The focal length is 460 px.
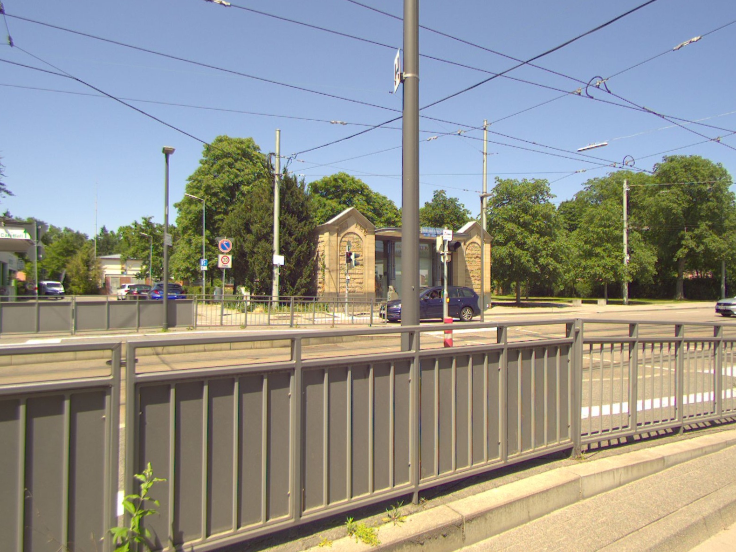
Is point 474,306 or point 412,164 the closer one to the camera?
point 412,164

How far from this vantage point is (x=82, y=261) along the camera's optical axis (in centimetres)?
6271

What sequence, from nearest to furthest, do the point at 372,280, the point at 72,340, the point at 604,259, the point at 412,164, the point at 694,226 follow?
the point at 412,164
the point at 72,340
the point at 372,280
the point at 604,259
the point at 694,226

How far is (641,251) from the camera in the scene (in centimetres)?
4014

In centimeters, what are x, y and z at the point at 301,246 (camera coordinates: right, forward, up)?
(-350, 2394, 149)

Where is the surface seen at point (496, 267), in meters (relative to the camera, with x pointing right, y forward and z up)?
(9.05, 32.56, 0.57)

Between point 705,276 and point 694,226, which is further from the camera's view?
point 705,276

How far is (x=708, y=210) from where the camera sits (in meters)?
46.7

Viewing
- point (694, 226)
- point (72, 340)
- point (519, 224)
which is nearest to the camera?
point (72, 340)

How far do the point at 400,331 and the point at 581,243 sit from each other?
33159mm

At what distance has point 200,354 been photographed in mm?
9439

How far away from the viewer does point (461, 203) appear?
4130 cm

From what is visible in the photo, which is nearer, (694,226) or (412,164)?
(412,164)

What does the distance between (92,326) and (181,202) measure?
32537 mm

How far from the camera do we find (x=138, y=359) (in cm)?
874

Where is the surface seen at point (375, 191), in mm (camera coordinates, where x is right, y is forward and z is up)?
(783, 47988, 8424)

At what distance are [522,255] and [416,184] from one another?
3020 cm

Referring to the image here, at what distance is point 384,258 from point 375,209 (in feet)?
67.8

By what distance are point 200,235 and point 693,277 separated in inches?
2049

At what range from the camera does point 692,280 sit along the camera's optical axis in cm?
5176

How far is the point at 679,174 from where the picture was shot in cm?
4411

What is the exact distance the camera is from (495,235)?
108ft

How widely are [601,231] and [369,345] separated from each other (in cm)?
3641
